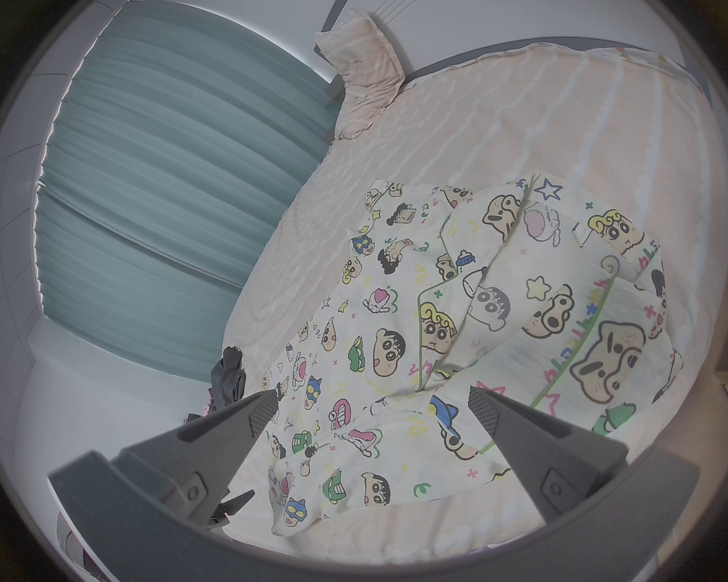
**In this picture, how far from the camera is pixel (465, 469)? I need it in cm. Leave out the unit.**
11.5

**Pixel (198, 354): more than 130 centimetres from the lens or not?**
yes

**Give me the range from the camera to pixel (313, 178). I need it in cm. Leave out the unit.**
96.5

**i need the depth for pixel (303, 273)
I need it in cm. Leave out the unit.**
51.5

